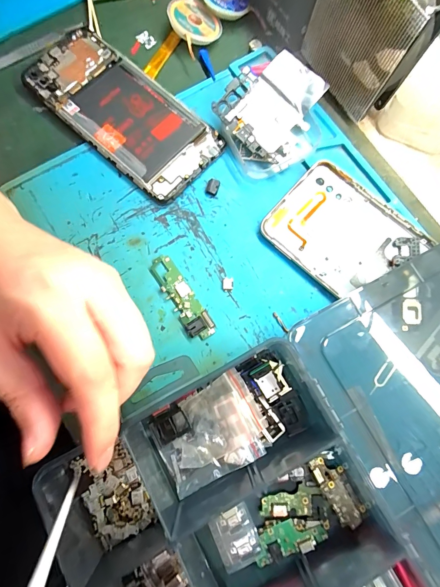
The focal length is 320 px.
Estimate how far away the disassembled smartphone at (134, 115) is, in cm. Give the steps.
Opposite edges: (48, 48), (196, 177)
Actual size across the view ~ 15.1 cm
Size in pixels = sqrt((196 - 48)**2 + (177 - 48)**2) = 196 px
Depth = focal length * actual size / size in pixels = 320 * 15.1 / 196 = 24.7 cm
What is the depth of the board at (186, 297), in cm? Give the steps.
Opposite edges: (158, 257), (206, 338)
Actual size across the view ~ 6.6 cm
Size in pixels = sqrt((206 - 158)**2 + (338 - 257)**2) = 94 px
Depth = focal length * actual size / size in pixels = 320 * 6.6 / 94 = 22.5 cm
